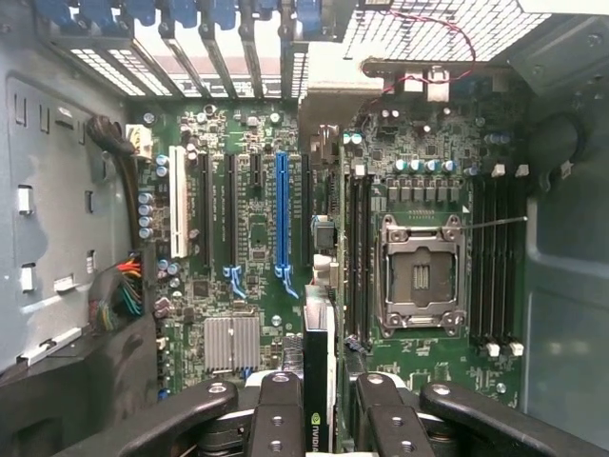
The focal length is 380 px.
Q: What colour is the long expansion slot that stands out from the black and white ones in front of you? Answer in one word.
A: Blue
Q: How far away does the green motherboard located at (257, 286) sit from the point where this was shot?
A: 30.8cm
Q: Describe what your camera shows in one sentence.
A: A gripper holds a card marked NVIDIA inside an open computer case, above a green motherboard with expansion slots, memory slots and a processor socket.
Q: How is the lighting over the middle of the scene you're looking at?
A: Bright and fairly even
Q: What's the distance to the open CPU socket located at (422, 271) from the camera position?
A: 31.3cm
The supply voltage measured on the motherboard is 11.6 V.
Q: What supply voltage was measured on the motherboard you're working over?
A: The measured supply voltage is 11.6 V.
